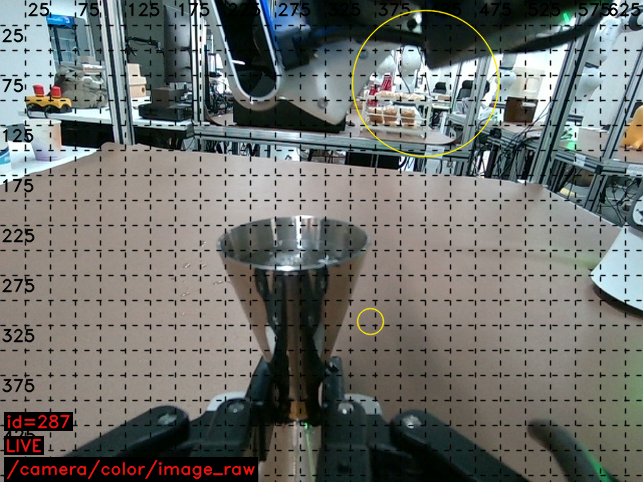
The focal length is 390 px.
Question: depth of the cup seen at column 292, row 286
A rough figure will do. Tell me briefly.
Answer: Somewhere near 10 cm.

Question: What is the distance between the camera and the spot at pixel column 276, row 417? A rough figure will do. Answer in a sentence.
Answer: I'd estimate 14 cm.

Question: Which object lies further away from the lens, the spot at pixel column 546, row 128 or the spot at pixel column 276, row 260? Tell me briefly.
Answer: Probably the spot at pixel column 546, row 128.

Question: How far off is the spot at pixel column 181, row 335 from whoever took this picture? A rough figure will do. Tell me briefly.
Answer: 36 cm.

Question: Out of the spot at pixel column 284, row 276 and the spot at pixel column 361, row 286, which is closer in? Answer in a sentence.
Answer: The spot at pixel column 284, row 276 is nearer.

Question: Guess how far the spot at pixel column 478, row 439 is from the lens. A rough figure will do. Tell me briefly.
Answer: Looks like 28 cm.

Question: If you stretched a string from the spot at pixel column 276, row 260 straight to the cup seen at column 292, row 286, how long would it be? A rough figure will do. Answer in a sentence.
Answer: That's roughly 3 cm.

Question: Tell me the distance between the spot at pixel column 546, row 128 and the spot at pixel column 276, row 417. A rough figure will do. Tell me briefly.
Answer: roughly 115 cm

